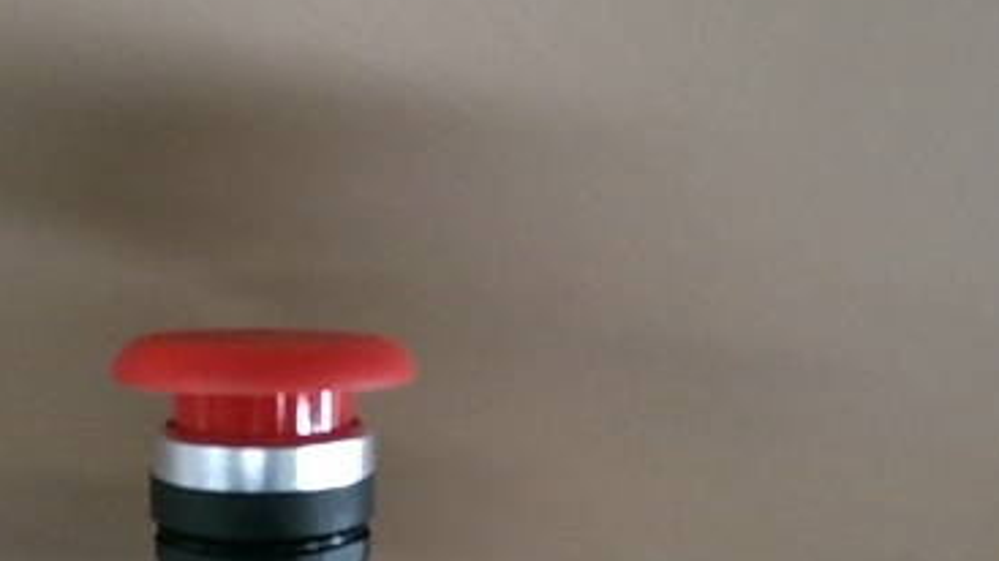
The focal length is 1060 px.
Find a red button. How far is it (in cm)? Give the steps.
Location: (251, 388)
Edges: (140, 388), (385, 388)
Apparent span = 385 - 140 = 245 px
Actual span ~ 3.2 cm
Distance = focal length * actual span / apparent span = 1060 * 3.2 / 245 = 13.8 cm
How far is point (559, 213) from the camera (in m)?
0.246
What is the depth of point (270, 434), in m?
0.135
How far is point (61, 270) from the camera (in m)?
0.244
